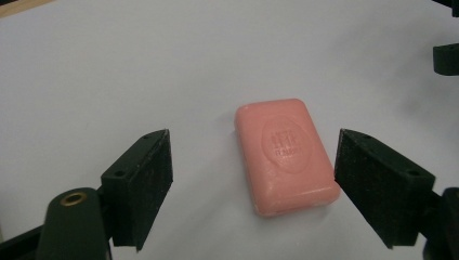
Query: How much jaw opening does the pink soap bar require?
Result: about 2.0 in
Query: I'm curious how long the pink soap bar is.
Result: about 2.9 in
